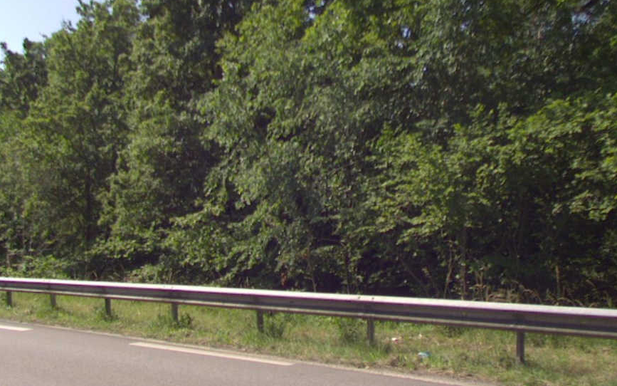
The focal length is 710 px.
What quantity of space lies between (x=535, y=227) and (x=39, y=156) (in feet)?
78.3

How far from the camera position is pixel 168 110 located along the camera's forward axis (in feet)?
70.6

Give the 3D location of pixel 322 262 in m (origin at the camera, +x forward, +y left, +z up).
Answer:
(19.61, -0.36, -1.88)

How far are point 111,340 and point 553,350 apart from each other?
645 centimetres

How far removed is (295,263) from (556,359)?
1010 centimetres

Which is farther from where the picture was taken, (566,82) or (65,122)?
(65,122)

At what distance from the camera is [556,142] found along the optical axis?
13160 millimetres

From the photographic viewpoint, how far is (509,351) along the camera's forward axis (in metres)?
8.83

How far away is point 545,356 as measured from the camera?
27.8 feet

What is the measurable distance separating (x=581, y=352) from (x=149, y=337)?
6.27 m

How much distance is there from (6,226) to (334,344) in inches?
1511

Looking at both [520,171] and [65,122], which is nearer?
[520,171]

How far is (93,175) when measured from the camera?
38.3 metres

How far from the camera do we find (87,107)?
31863mm

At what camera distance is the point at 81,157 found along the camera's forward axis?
113 feet

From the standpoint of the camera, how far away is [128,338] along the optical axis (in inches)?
432

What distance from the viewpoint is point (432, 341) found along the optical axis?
10756 mm

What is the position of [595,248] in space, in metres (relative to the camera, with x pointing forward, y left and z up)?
(15.10, -5.91, -1.14)

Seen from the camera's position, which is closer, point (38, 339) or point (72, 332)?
point (38, 339)

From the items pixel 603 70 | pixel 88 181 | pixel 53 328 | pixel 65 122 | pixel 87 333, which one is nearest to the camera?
pixel 87 333

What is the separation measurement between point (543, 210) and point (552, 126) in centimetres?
368

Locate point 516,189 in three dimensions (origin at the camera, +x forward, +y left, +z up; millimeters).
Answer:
(13954, -3958, 55)

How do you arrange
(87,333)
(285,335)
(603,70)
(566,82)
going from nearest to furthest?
(285,335)
(87,333)
(566,82)
(603,70)
